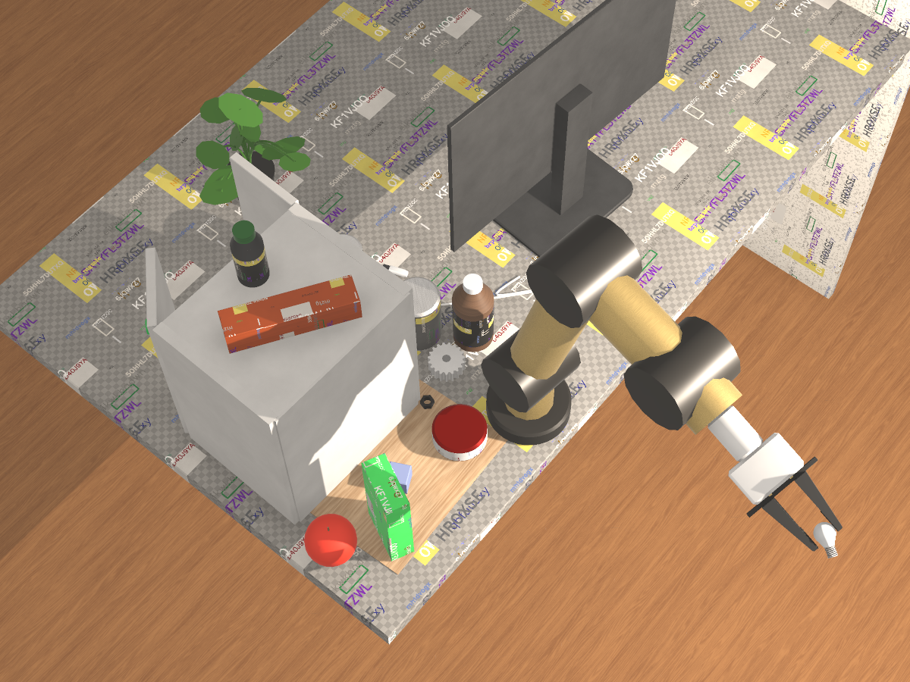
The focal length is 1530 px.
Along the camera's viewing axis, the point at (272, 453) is 2.10 m out.
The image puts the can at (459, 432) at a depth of 2.33 m.
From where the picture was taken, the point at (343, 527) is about 2.22 m away.
